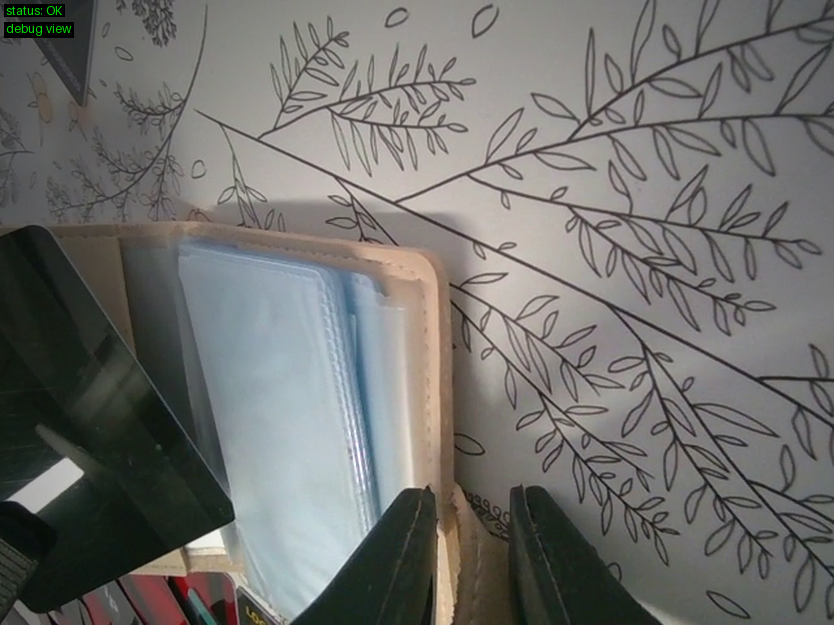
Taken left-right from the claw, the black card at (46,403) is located 101 millimetres to the left.
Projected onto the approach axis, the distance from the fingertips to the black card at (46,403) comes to 33 millimetres.
